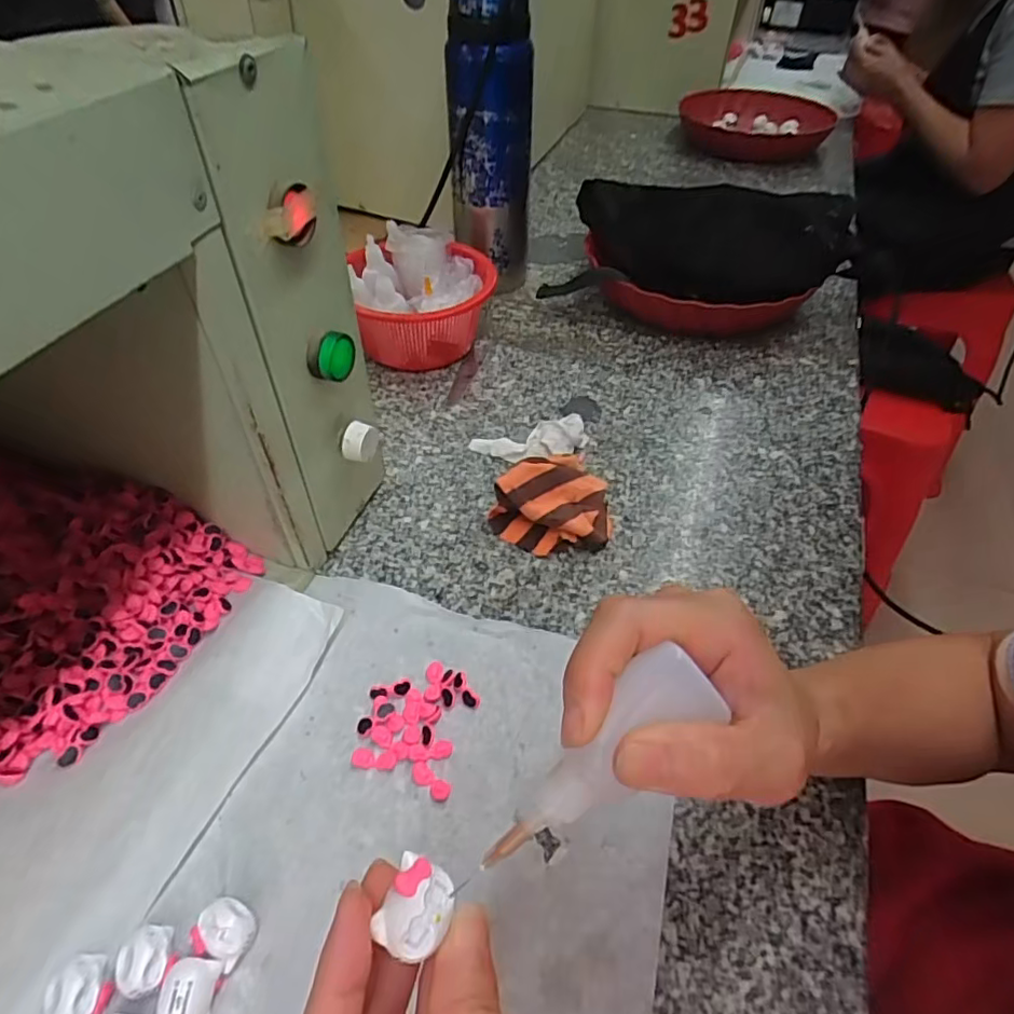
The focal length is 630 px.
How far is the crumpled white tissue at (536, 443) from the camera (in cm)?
51.5
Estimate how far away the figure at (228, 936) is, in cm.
28.5
